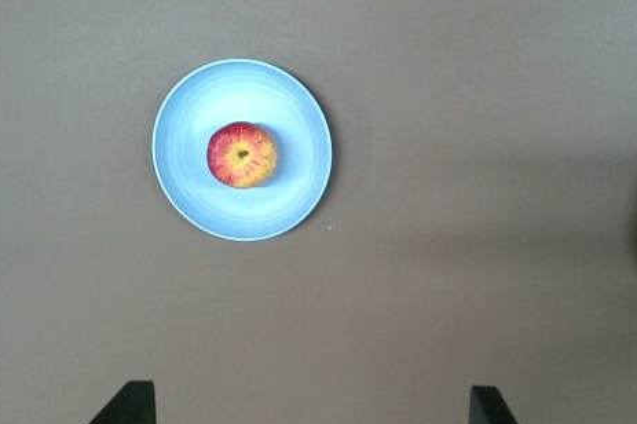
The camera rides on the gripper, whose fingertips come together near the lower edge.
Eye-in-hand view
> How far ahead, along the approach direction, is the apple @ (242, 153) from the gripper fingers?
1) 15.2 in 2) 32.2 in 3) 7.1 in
1
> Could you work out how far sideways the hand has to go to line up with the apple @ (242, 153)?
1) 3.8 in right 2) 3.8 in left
2
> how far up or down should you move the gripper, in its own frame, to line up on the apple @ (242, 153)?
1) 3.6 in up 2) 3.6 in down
1
